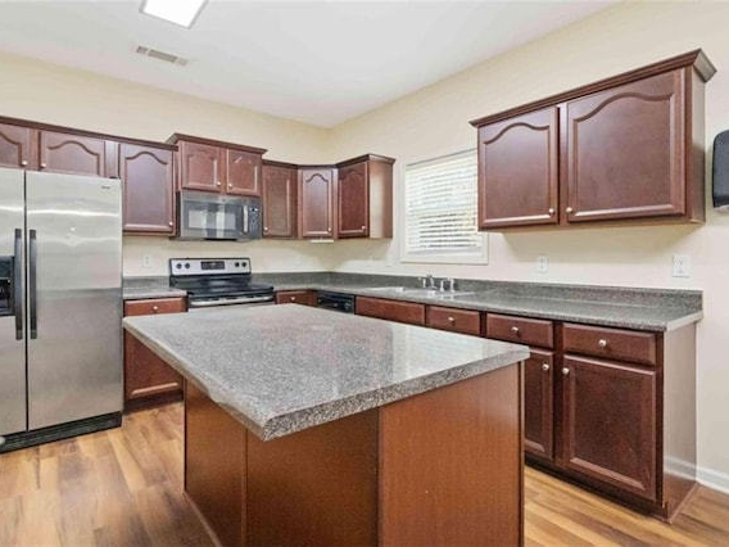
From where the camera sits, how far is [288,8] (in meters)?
2.73

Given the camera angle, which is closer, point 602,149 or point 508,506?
point 508,506

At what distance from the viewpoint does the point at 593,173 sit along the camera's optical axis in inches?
93.9

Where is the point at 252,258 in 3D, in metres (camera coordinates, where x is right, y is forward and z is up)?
(-1.21, 4.61, 0.16)

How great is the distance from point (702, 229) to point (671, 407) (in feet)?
3.22

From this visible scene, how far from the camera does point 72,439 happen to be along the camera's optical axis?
2.89 meters

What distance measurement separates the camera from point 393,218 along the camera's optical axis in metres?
4.31

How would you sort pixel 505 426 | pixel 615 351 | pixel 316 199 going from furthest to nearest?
pixel 316 199
pixel 615 351
pixel 505 426

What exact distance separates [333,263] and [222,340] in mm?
3723

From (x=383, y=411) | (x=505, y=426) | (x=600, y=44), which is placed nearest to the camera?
(x=383, y=411)

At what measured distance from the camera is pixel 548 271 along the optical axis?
2.99 meters

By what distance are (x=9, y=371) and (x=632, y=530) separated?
11.7 ft

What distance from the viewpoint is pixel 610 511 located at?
2.04m

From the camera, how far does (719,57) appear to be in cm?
225

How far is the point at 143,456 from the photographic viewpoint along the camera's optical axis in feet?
8.64

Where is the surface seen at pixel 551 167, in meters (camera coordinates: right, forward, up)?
(1.12, 2.57, 0.63)

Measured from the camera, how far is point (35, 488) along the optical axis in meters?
2.25

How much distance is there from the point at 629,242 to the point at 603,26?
1385mm

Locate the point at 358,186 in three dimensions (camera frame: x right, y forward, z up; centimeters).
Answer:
(-6, 426, 86)

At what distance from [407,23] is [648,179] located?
5.98 feet

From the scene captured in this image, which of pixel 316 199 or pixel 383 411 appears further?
pixel 316 199

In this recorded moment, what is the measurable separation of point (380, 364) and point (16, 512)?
2096 mm

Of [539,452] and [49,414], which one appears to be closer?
[539,452]
